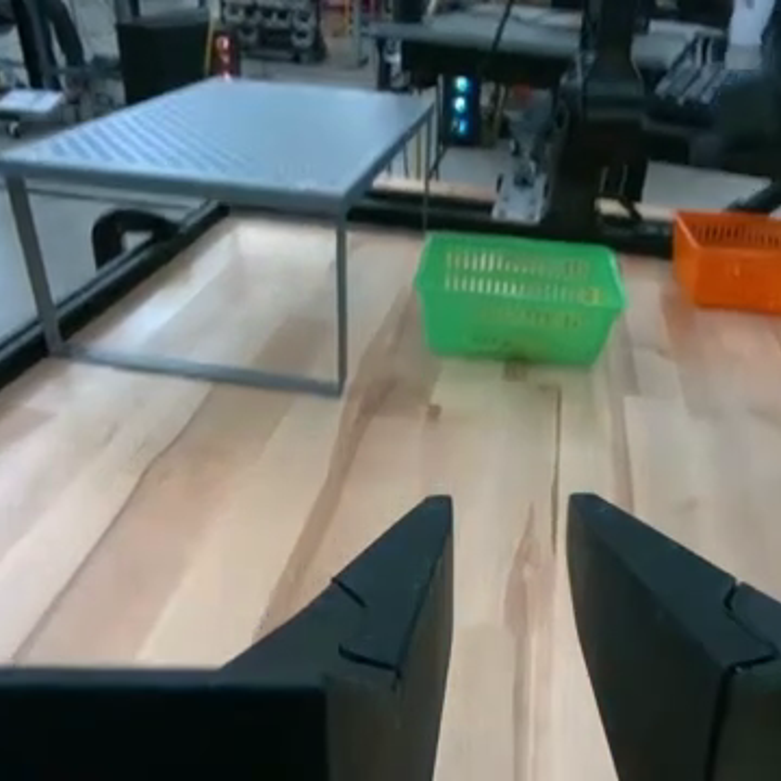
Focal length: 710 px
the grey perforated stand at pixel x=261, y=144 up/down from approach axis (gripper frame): 6 cm up
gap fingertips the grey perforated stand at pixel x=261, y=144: 43 cm
